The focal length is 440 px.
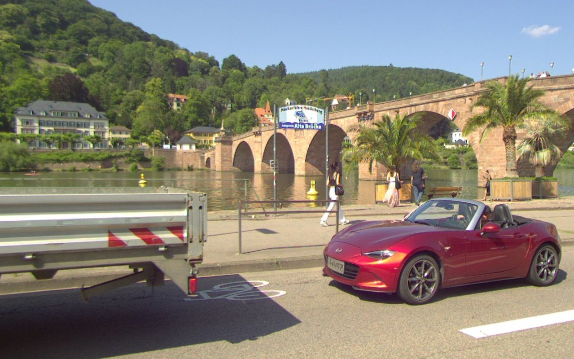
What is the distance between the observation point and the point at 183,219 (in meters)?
3.74

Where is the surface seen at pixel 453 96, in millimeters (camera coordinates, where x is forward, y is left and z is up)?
(58019, -22352, 10703)

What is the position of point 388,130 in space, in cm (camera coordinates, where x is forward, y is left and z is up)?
(2032, -476, 220)

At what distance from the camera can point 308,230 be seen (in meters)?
10.2

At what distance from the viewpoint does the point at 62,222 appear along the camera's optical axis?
3.34 metres

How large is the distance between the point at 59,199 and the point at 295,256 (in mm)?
3700

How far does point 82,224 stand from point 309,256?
4734 millimetres

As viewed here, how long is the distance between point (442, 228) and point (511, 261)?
1185mm

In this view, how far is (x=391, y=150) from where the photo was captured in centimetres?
1976

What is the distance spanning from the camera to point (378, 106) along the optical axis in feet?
240

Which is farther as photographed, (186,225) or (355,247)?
(355,247)

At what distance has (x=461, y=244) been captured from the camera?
5524mm

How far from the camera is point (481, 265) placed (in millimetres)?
5796

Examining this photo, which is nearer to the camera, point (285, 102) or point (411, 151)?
point (285, 102)

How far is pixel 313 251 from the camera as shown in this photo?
7.81m

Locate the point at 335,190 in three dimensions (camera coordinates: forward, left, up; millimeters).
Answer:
(11370, -1278, -283)

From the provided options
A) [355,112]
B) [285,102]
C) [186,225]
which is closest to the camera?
[186,225]

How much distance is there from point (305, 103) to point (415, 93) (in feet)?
181

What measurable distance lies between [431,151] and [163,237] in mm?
18280

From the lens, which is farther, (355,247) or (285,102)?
(285,102)

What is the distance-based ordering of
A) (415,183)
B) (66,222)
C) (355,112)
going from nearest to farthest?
1. (66,222)
2. (415,183)
3. (355,112)

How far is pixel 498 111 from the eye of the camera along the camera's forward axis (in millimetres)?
20609

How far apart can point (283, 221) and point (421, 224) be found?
6236 mm
